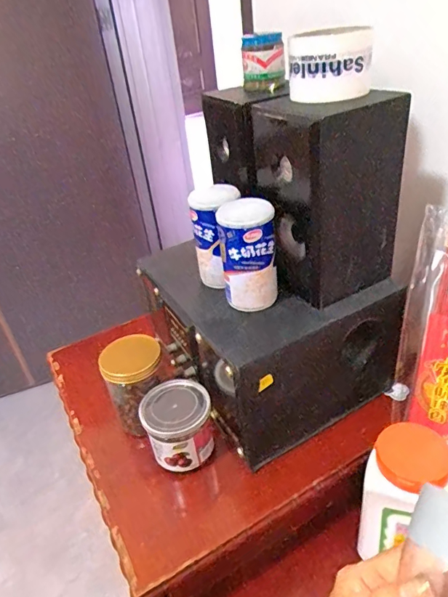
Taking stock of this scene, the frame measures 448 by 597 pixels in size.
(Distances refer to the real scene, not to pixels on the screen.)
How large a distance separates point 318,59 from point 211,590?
24.94 inches

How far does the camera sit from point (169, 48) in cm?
159.3

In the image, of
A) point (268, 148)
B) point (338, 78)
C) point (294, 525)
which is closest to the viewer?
point (338, 78)

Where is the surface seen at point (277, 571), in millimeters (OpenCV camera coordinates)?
(69, 353, 571)

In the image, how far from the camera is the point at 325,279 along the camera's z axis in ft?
1.717

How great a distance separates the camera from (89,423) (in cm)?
65.2

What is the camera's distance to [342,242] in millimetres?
512

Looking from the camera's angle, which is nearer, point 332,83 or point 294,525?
point 332,83

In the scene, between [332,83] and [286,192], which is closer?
[332,83]

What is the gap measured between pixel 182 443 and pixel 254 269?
0.224 m

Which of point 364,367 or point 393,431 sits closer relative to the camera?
point 393,431

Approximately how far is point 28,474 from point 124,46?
153.0cm

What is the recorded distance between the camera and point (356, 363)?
57.5cm

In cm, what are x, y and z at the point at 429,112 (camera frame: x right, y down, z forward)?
(32.5, -29.5, 70.0)

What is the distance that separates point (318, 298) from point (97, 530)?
3.890 ft

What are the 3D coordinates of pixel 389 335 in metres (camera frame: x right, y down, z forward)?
(0.215, 0.049, 0.573)

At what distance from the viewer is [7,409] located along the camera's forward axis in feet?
6.005

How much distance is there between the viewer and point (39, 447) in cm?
165.4

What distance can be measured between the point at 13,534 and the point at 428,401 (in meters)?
1.419

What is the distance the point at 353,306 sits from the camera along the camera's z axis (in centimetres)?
53.7

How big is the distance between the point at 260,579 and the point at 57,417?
1.393m

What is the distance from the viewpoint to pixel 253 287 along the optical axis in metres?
0.526

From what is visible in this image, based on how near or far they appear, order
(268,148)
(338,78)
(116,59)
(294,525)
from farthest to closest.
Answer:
(116,59) → (294,525) → (268,148) → (338,78)
